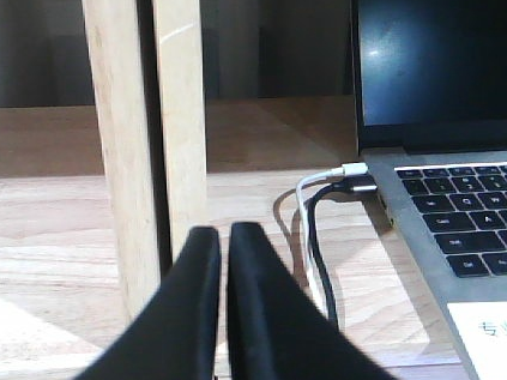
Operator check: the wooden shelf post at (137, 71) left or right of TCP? left
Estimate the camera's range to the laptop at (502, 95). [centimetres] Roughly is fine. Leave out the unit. 45
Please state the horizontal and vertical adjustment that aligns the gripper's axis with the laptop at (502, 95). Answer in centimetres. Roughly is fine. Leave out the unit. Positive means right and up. [22, -8]
